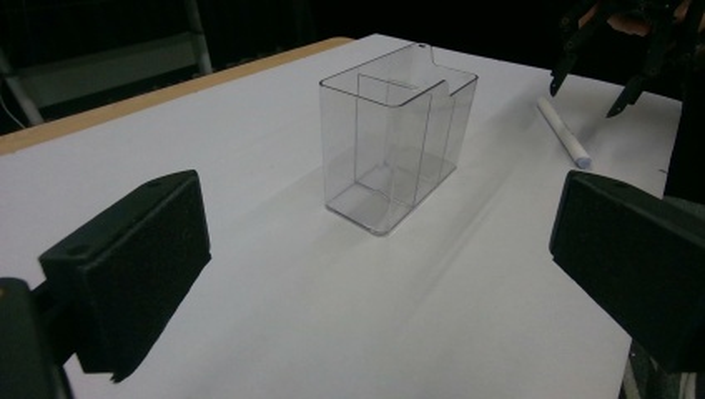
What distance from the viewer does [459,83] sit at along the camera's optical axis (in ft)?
0.978

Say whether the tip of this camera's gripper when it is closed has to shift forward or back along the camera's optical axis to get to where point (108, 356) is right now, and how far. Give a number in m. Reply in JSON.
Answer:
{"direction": "back", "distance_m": 0.052}

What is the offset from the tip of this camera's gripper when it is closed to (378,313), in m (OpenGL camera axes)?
(0.005, -0.066, -0.104)

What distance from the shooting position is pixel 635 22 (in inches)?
14.15

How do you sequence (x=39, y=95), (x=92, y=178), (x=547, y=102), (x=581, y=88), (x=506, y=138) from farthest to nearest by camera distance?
(x=39, y=95), (x=581, y=88), (x=547, y=102), (x=506, y=138), (x=92, y=178)

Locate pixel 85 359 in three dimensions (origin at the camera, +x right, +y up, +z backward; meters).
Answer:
(-0.045, -0.027, -0.060)

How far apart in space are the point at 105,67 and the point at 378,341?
6.235 ft

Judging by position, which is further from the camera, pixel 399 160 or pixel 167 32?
pixel 167 32

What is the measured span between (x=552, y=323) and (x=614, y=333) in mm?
34

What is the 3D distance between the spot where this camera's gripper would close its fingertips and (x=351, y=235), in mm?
161

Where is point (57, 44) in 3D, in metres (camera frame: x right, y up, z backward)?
(-1.177, 0.621, -1.428)

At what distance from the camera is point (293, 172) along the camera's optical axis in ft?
1.100

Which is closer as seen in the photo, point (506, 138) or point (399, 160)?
point (399, 160)

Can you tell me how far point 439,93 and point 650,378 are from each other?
198 millimetres

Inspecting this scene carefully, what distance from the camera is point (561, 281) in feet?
0.772

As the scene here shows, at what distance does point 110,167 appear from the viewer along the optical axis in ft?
1.110

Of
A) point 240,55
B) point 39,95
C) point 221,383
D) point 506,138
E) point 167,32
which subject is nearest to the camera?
point 221,383

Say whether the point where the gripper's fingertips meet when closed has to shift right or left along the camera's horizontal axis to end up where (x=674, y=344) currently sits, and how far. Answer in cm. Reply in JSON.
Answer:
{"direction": "right", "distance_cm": 4.6}

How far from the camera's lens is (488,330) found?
0.679 feet

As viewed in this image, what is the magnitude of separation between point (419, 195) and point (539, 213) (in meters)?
0.099

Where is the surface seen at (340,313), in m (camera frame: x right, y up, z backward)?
(-0.008, -0.068, -0.216)

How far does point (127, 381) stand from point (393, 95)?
0.850ft

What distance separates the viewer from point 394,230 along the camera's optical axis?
0.900ft

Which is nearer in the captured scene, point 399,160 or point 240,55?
point 399,160

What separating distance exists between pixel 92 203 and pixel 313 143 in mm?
202

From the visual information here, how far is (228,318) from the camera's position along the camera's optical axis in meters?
0.212

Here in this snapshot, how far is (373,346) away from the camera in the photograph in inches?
7.82
